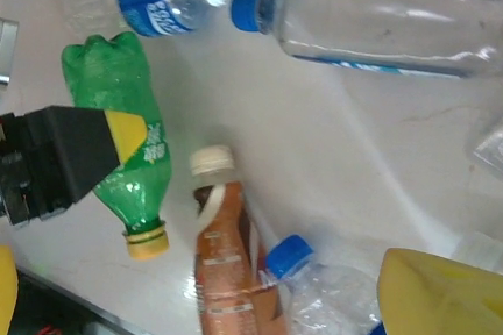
Query: What translation, sideways and vertical only, points the jaws at the brown bottle at [243, 323], in inches?
Result: right 1.2 inches, down 7.1 inches
Query: Verify: TCP axis passes within 2 inches of the green plastic bottle at [106, 71].
Result: no
Query: Check: the blue cap at [290, 256] lies to the left of the end effector?
Result: no
Query: Teleop check — nudging the hand 8 inches forward, would it still be short of the blue cap at [290, 256]?
Result: no
